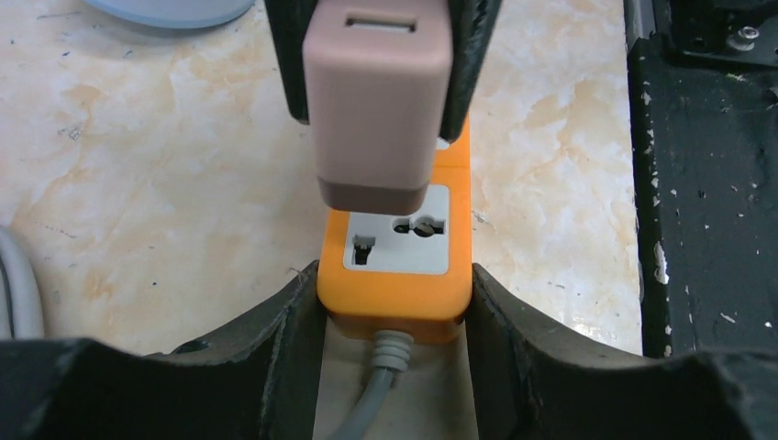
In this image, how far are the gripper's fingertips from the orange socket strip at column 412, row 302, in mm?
32
